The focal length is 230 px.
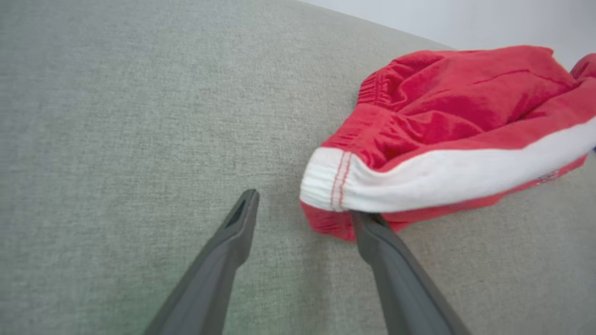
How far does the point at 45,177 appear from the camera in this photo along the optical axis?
92mm

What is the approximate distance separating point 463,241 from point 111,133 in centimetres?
20.7

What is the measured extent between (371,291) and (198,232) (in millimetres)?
82

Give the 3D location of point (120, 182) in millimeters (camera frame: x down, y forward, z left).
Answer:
(10, 99, 77)

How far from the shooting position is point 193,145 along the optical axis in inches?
4.62

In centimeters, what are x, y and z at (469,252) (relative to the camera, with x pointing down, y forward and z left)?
(5.7, 13.7, -10.7)

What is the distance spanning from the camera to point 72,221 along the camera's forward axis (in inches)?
3.42

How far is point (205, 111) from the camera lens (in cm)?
13.1

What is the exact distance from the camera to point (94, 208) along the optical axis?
0.300 feet

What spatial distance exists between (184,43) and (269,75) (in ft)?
0.22

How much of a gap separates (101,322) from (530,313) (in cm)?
22.1

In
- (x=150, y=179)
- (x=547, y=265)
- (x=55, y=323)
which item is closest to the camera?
(x=55, y=323)

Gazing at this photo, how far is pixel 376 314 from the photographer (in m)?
0.10

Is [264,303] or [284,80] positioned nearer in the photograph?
[264,303]

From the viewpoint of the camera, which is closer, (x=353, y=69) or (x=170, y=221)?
(x=170, y=221)

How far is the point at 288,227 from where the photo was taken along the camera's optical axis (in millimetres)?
109

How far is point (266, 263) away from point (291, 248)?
0.042ft

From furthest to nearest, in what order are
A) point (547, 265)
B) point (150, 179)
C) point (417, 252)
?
point (547, 265) > point (417, 252) > point (150, 179)

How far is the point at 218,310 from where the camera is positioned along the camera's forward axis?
6.1 centimetres

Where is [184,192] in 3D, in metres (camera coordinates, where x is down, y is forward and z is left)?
(0.015, 0.104, 0.051)

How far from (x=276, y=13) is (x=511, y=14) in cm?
79.9

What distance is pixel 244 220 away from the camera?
0.268ft

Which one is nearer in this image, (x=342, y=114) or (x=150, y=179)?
(x=150, y=179)
